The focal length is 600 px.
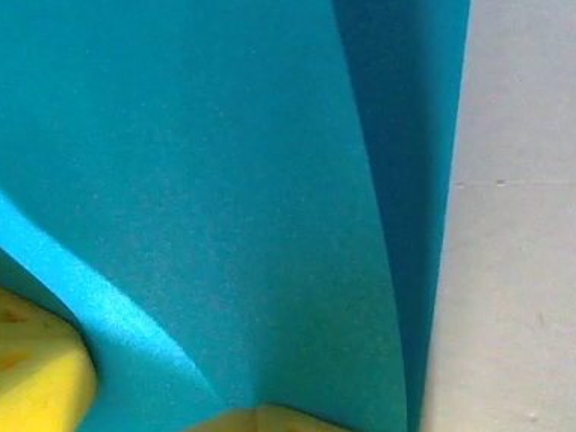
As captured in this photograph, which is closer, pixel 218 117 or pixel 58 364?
pixel 218 117

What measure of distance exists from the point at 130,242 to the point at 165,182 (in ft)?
0.050

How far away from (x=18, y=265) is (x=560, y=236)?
104mm

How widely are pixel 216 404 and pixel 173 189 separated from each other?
0.120 ft

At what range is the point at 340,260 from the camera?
0.078 metres

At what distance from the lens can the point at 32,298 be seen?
0.122 meters

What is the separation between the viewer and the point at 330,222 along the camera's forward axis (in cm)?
7.7

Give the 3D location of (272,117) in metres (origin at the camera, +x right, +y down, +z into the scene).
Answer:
(-0.002, -0.013, 0.078)

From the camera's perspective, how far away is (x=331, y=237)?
78 mm

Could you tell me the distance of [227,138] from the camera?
83mm

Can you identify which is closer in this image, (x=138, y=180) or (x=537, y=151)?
(x=537, y=151)

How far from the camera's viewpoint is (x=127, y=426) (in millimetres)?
115

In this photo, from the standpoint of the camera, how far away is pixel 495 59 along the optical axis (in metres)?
0.064

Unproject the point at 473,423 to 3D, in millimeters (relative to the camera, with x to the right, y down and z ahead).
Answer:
(23, 25, 74)

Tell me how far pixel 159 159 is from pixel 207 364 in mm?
34

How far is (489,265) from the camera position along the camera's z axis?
69 millimetres

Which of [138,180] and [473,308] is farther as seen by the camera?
[138,180]
